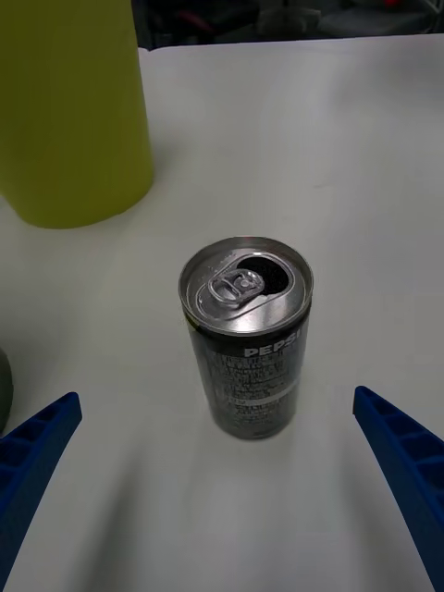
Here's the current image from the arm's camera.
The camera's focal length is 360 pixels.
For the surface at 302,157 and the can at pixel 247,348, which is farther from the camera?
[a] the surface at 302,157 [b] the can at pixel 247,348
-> a
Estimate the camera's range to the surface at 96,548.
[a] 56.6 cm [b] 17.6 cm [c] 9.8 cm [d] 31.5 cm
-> b
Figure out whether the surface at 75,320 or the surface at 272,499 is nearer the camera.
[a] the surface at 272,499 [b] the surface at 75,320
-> a
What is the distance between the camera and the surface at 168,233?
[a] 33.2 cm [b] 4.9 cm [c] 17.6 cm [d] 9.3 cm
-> a
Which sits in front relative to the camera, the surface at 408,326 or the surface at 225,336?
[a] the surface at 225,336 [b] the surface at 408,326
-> a
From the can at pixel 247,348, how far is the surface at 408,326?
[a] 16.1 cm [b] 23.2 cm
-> a
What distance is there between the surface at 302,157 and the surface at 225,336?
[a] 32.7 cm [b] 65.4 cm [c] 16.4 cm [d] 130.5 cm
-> a
